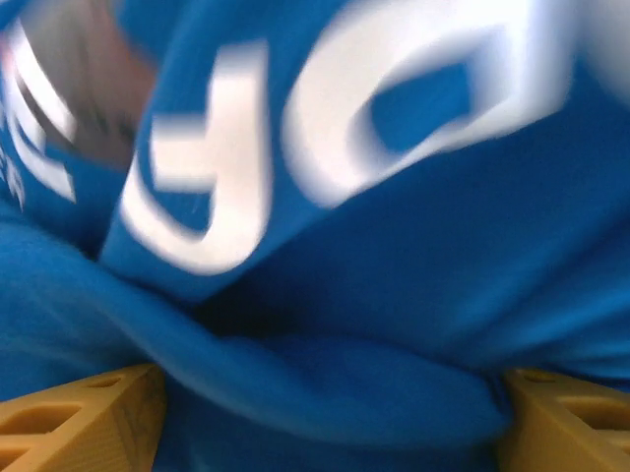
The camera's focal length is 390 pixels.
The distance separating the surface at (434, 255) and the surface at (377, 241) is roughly 10 millimetres.
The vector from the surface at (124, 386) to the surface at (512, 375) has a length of 79 millimetres.
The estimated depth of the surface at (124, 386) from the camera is 77 millimetres.
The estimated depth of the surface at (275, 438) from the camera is 78 millimetres.
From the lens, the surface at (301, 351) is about 76 millimetres away.
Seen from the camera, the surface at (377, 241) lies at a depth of 66 millimetres.
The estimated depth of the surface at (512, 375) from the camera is 79 millimetres.
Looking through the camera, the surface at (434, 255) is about 66 millimetres away.
